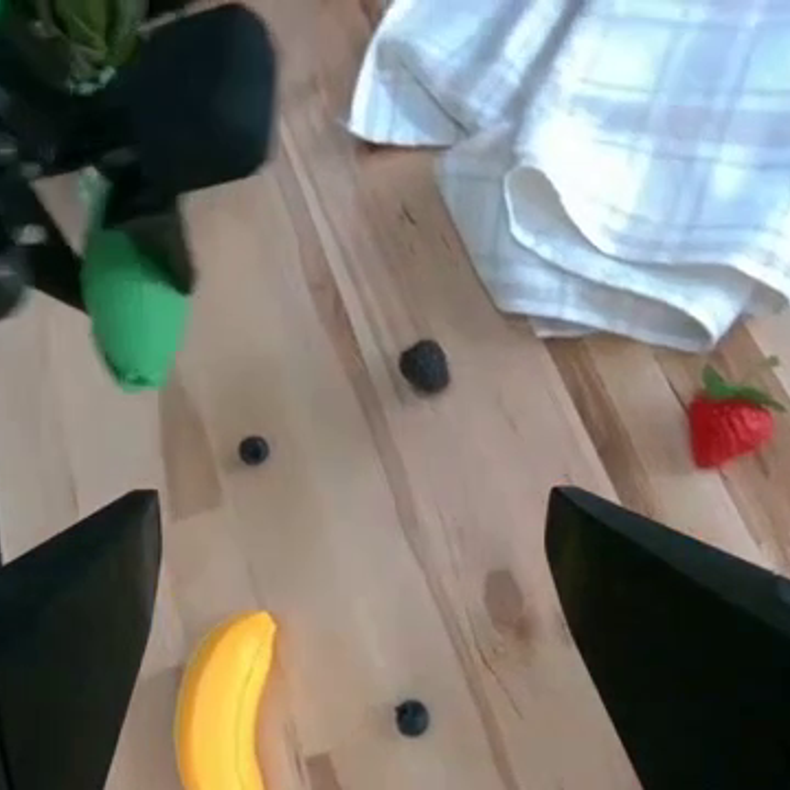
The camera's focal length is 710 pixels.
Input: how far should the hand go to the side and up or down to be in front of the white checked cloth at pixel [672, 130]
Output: Right: 17.9 cm; up: 5.5 cm.
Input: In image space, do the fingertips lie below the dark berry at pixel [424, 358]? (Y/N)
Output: Y.
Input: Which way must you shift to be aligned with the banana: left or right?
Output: Left.
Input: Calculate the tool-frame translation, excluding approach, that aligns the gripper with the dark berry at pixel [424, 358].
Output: Right: 5.3 cm; down: 5.2 cm.
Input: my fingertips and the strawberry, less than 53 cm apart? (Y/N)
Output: Y.
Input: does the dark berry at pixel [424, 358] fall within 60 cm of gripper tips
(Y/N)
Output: Y.
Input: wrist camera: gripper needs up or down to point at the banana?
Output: Down.
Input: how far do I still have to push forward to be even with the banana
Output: Roughly 15.9 cm.
